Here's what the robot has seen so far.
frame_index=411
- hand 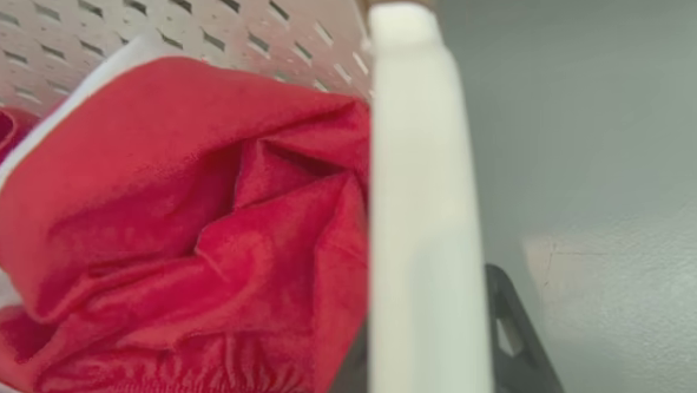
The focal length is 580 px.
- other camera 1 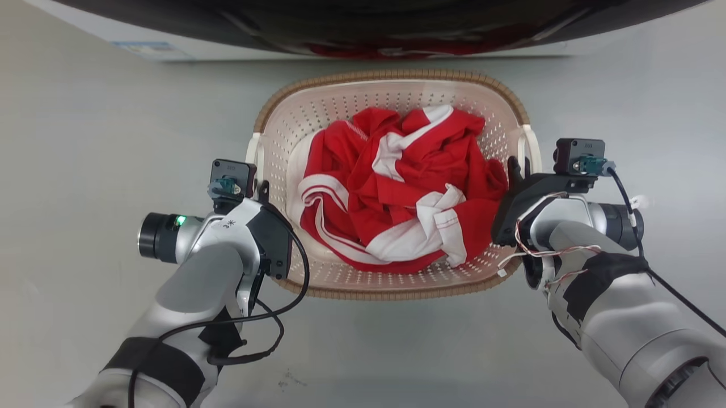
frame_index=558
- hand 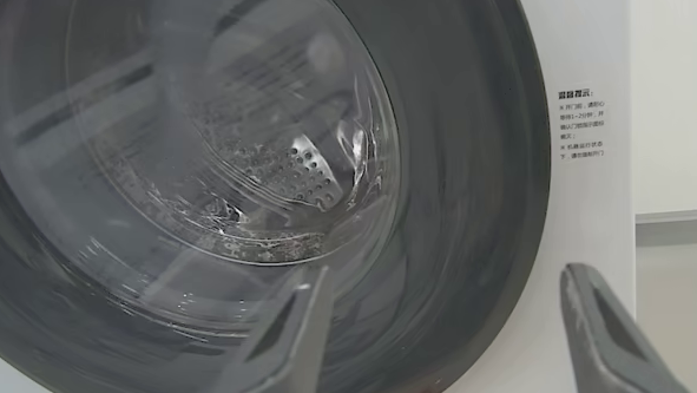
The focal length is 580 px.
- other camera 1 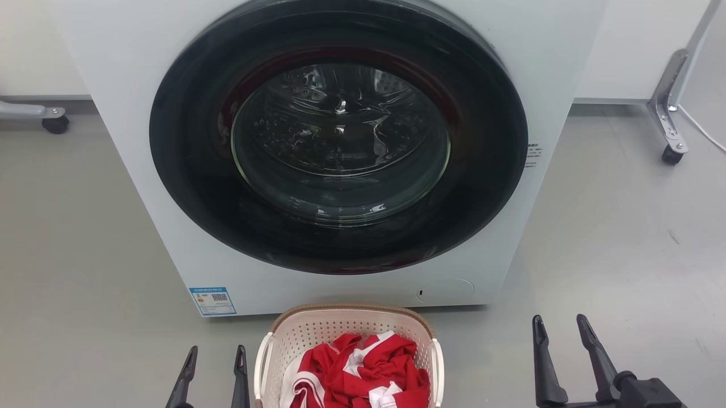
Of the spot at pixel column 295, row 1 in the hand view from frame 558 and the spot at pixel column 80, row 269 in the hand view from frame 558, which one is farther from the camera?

the spot at pixel column 80, row 269 in the hand view from frame 558

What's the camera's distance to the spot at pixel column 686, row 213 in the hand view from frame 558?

About 1.01 m from the camera.

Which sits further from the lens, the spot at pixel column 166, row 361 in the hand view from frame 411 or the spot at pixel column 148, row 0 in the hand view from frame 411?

The spot at pixel column 148, row 0 in the hand view from frame 411.

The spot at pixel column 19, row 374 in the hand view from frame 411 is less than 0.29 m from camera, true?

Yes.

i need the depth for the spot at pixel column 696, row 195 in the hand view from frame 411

0.20 m.

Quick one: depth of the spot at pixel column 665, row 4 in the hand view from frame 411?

Roughly 0.22 m from the viewpoint.

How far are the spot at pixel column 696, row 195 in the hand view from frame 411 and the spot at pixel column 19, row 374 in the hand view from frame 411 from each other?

The distance is about 0.22 m.

